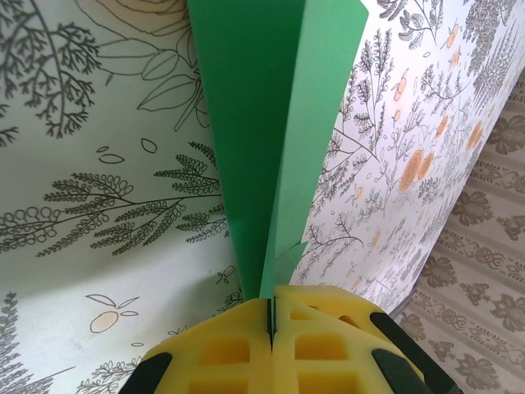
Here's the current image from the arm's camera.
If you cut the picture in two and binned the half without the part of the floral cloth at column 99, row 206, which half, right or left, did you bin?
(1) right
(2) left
(1) right
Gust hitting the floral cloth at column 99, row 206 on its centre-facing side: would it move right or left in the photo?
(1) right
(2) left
(2) left
